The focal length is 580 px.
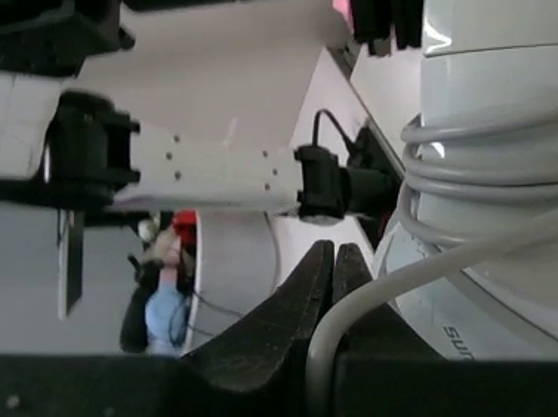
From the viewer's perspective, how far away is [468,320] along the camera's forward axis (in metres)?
0.153

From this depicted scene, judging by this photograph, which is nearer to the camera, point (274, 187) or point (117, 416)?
point (117, 416)

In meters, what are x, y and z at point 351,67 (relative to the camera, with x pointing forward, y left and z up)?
(0.870, -0.110, 0.215)

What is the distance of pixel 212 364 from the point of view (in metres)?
0.073

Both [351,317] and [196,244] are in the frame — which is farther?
[196,244]

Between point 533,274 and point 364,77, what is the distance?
0.677 meters

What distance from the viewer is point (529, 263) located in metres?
0.151

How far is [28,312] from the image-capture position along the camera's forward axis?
1818mm

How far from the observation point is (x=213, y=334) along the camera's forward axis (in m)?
1.041

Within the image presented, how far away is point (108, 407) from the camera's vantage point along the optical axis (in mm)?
34

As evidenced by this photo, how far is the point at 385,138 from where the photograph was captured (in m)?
0.744

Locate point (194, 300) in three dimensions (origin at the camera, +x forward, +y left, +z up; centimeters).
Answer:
(99.8, 13.6, -15.2)

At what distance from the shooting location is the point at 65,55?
0.947ft

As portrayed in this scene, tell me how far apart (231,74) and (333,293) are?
0.838m

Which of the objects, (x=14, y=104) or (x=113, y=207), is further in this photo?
(x=113, y=207)

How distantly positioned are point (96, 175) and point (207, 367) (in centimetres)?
44.9

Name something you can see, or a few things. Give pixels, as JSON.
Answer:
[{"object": "thin grey cable", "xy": [502, 167]}]

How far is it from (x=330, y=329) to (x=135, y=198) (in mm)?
471
